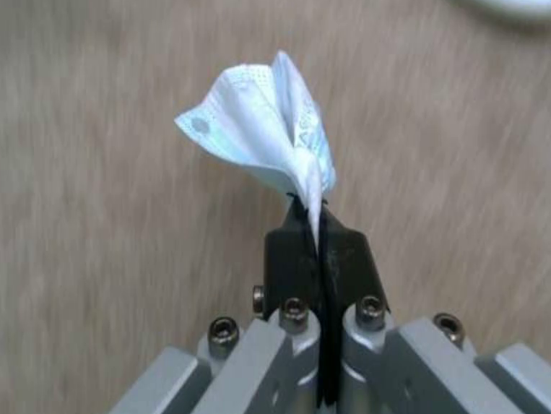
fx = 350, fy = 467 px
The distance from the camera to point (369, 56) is 27.4 centimetres.
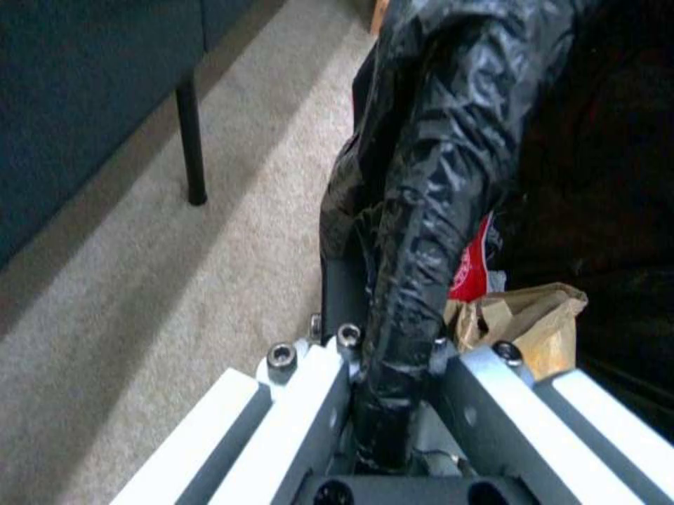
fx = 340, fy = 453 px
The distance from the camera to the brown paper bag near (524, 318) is 23.0 centimetres.
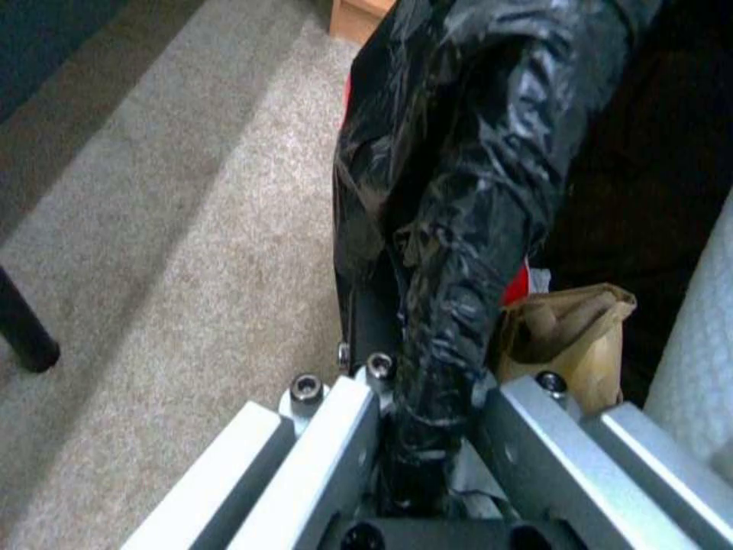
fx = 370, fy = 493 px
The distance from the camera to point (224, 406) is 37.3 centimetres.
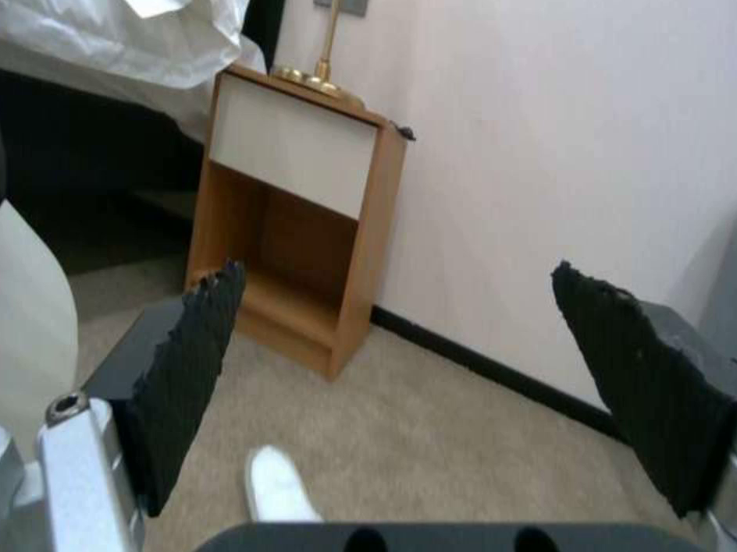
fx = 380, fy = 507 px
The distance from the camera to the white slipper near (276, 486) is 51.1 centimetres.
